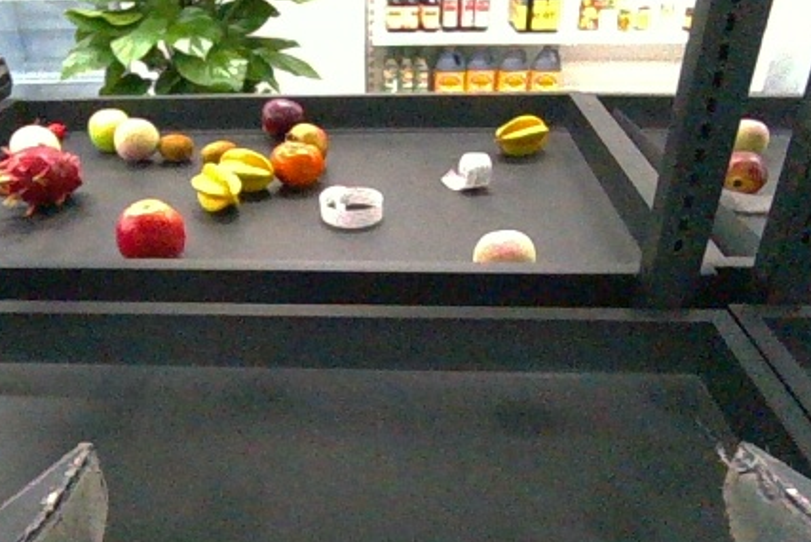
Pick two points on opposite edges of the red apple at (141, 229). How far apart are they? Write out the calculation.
Real span ≈ 9.0 cm
Endpoints: (116, 229), (185, 229)
Apparent span = 185 - 116 = 69 px
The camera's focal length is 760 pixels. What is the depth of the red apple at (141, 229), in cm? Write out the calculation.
Depth = focal length · real span / apparent span = 760 · 9.0 / 69 = 99.1 cm
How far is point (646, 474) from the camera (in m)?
0.68
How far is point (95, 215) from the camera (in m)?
1.18
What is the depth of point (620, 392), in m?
0.77
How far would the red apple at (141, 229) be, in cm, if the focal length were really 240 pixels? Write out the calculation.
Depth = focal length · real span / apparent span = 240 · 9.0 / 69 = 31.3 cm
